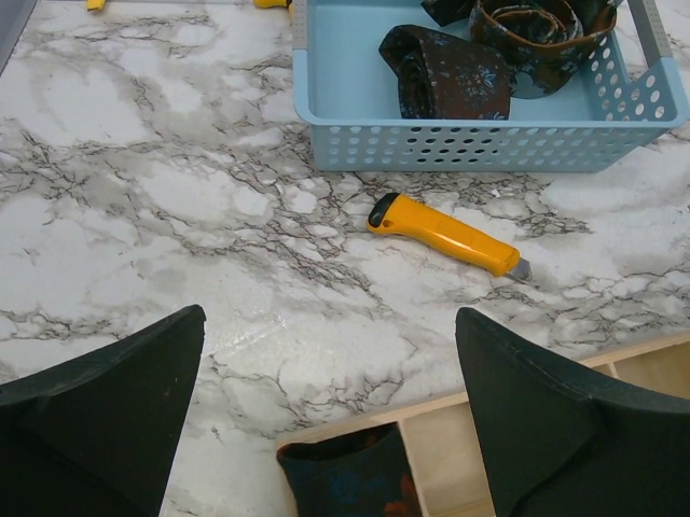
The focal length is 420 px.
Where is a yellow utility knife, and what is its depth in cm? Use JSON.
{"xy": [396, 214], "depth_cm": 34.1}
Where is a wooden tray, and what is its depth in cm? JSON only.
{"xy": [437, 425], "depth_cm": 31.6}
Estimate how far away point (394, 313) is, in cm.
34.0
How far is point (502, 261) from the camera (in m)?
0.34
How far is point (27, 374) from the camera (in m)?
0.31
